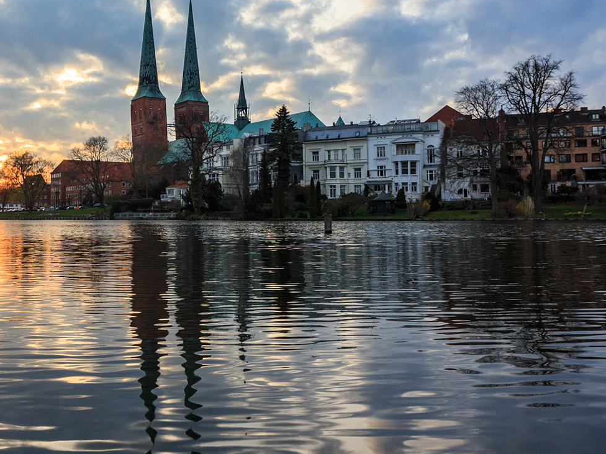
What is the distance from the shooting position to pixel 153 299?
12001mm

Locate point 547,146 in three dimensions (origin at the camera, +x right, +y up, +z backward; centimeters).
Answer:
(2240, 734, -6821)

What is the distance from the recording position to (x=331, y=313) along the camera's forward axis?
34.9ft

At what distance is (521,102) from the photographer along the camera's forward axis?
6704 cm

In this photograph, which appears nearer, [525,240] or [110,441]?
[110,441]

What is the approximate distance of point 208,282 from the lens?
14.9m

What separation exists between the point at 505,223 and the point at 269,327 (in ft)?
152

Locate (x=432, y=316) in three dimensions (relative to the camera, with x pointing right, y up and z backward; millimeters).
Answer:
(1817, -1285, -10307)

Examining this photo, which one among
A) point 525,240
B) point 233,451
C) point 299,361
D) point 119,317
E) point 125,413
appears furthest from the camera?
point 525,240

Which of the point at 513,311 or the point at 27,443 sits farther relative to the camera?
the point at 513,311

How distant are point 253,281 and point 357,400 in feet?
31.4

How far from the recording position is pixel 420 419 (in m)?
5.21

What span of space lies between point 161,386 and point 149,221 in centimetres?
7433

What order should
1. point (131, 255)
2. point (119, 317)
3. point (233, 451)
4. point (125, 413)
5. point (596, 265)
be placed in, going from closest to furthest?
point (233, 451) → point (125, 413) → point (119, 317) → point (596, 265) → point (131, 255)

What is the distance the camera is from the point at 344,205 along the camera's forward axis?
79060 millimetres

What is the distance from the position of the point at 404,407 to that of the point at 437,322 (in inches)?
170

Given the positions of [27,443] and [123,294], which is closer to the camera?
[27,443]

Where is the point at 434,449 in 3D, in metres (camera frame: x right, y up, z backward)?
(0.81, -1.40, -4.53)

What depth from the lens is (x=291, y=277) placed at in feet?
52.6

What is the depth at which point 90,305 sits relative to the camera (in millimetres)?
11272

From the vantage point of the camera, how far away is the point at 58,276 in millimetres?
16338

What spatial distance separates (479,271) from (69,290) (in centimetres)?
949

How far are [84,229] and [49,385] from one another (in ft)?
163
